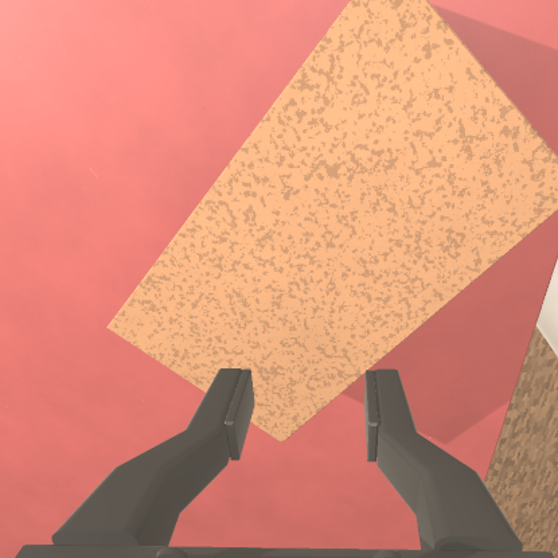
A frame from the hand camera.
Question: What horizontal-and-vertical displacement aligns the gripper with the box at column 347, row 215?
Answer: Translate 1.1 cm to the right and 2.0 cm up.

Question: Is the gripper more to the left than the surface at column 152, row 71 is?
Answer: no

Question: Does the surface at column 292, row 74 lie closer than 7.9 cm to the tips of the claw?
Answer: no

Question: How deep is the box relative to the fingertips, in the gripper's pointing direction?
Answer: The box: 10.2 cm.

